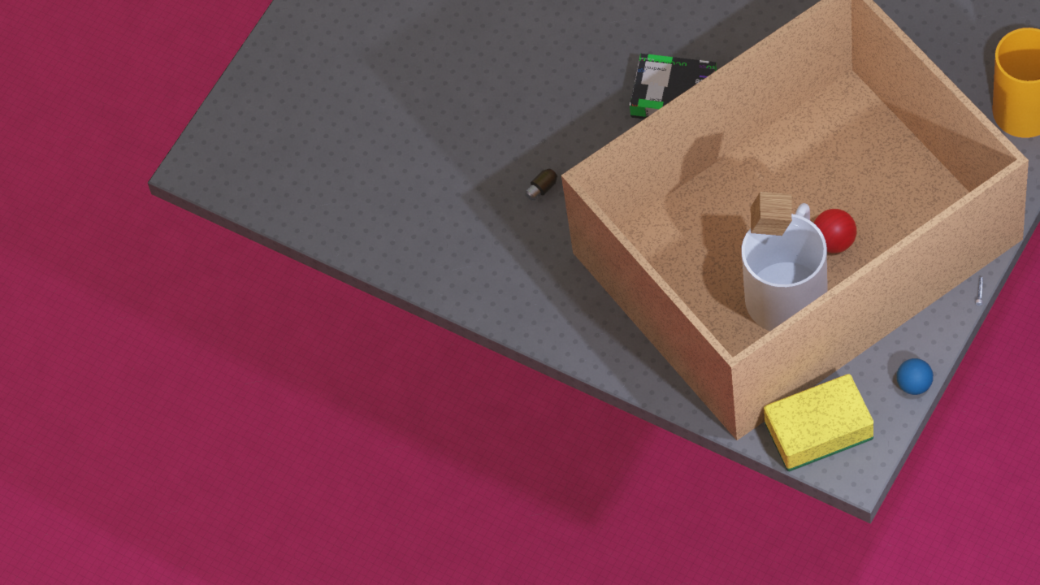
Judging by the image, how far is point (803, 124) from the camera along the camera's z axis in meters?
4.052

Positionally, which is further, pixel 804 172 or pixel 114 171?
pixel 114 171

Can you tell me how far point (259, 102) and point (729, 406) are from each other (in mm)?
703

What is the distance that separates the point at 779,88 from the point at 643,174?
19.1 centimetres

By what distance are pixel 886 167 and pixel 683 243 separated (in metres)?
0.245

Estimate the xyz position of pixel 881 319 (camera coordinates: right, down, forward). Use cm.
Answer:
(39.3, 3.0, 387.6)

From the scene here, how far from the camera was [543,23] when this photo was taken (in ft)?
13.625

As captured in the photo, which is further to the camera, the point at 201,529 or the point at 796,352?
the point at 201,529

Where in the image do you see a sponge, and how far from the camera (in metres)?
(818,422), 3.825 metres

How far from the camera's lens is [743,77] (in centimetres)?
393.1

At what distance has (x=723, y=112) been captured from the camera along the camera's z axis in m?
3.962

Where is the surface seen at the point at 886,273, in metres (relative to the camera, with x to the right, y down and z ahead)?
(0.390, -0.020, 3.794)

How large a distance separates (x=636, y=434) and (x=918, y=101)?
106.5 cm

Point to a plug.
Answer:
(541, 184)

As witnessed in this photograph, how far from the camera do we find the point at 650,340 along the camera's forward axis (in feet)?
12.905

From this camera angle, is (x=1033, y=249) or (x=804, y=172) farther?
(x=1033, y=249)

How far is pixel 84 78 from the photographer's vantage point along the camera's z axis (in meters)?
5.269

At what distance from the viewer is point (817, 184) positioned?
157.98 inches

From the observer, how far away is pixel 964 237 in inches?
151.70
